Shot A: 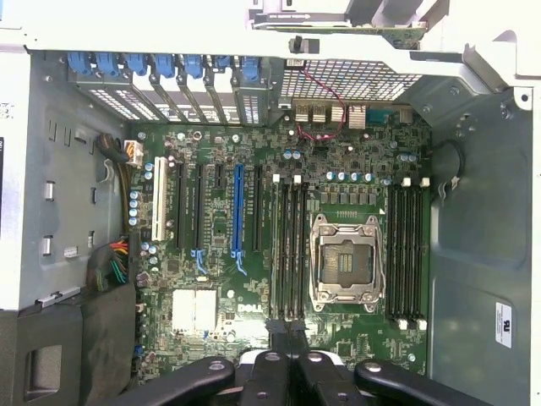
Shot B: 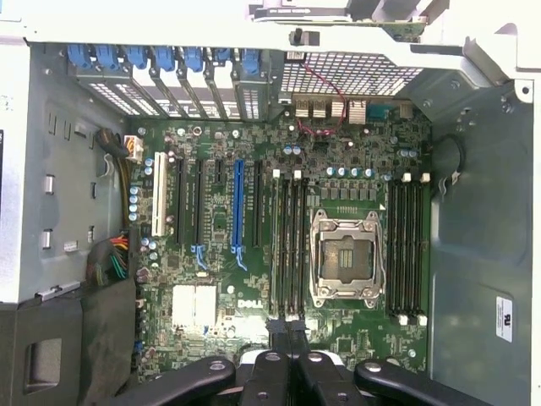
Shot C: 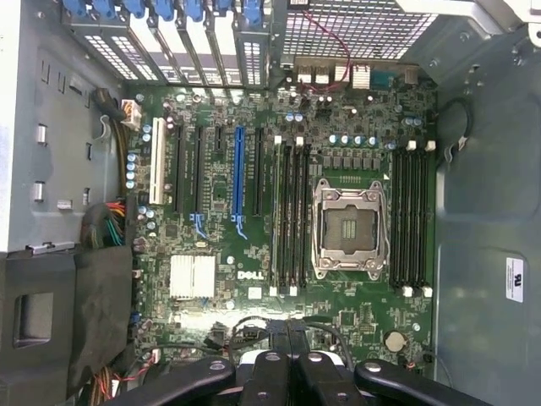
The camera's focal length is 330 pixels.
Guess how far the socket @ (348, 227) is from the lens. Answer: 346 millimetres
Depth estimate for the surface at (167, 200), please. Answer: 344 millimetres
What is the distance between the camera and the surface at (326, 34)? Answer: 275 millimetres
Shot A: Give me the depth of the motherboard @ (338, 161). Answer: 361 millimetres
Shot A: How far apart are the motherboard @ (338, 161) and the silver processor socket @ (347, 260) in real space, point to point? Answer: 106 millimetres
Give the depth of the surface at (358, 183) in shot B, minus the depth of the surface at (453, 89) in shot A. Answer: 112 millimetres
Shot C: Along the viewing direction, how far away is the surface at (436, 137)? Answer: 353 millimetres
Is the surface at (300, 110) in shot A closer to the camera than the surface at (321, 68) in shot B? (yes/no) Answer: no
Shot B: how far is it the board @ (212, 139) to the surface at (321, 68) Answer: 143 millimetres
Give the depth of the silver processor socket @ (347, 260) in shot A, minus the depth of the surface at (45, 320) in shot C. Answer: 144 millimetres
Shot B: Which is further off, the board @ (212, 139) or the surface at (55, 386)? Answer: the board @ (212, 139)
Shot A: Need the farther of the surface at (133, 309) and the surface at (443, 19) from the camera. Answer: the surface at (133, 309)
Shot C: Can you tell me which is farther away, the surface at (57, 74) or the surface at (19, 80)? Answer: the surface at (57, 74)
